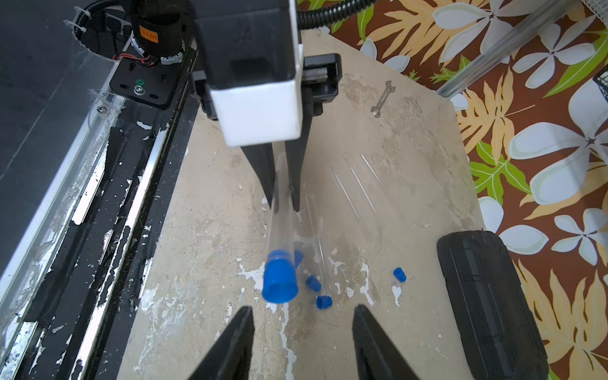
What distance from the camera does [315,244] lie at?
36.1 cm

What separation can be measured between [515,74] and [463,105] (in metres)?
0.135

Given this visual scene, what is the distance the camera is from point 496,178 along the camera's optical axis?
59.7 centimetres

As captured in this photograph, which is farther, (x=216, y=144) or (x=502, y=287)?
(x=502, y=287)

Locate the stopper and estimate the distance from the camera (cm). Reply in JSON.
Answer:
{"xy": [279, 281], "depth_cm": 9.7}

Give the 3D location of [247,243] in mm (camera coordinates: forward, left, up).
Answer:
(318, 80, -71)

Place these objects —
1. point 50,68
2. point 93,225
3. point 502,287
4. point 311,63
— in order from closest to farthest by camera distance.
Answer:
point 311,63 → point 93,225 → point 50,68 → point 502,287

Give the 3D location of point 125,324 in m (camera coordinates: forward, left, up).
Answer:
(0.247, 0.199, -0.140)

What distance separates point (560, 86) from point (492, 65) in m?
0.189

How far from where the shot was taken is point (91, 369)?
0.741ft

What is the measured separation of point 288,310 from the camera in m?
0.310

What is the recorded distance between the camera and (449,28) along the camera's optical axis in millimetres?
605

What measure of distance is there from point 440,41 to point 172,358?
34.02 inches

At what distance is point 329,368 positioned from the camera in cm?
30.7

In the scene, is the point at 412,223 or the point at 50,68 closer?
the point at 50,68

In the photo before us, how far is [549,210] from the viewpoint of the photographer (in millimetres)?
491

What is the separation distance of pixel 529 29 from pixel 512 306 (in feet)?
2.065

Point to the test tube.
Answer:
(281, 230)

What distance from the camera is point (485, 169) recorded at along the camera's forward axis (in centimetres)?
62.7
